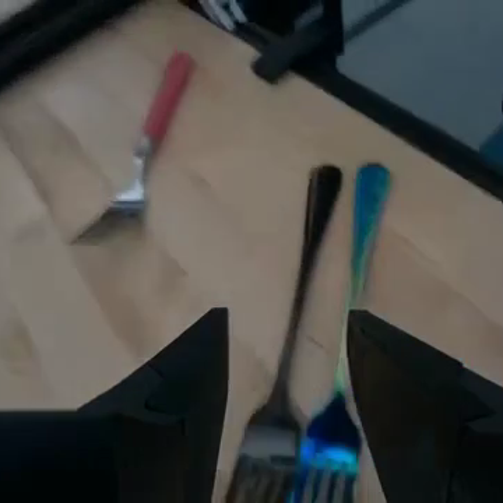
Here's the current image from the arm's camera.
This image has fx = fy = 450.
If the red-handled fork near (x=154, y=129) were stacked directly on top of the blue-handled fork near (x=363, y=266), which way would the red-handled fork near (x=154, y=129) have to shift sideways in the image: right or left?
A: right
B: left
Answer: A: right
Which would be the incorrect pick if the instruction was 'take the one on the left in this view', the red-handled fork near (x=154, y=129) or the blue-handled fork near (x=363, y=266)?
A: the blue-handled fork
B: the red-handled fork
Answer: A: the blue-handled fork
